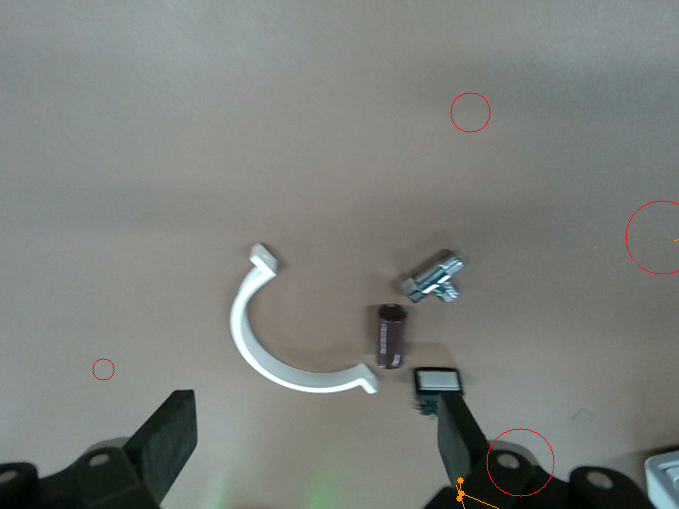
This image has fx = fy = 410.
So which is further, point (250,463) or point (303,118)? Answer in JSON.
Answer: {"estimate": "point (250,463)"}
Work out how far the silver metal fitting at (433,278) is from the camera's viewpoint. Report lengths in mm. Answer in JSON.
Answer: {"estimate_mm": 380}
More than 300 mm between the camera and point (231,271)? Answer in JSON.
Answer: {"estimate": true}
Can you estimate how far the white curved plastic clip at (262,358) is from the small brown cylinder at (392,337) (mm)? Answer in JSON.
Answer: {"estimate_mm": 141}
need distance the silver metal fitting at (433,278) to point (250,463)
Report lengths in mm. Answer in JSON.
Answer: {"estimate_mm": 361}
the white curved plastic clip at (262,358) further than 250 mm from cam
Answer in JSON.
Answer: {"estimate": true}
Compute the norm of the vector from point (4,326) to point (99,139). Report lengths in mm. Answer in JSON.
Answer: {"estimate_mm": 259}
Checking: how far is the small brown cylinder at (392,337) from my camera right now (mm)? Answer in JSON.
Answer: {"estimate_mm": 402}
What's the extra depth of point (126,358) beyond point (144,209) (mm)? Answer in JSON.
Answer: {"estimate_mm": 84}
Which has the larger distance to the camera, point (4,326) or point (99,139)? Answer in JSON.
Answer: {"estimate": "point (4,326)"}
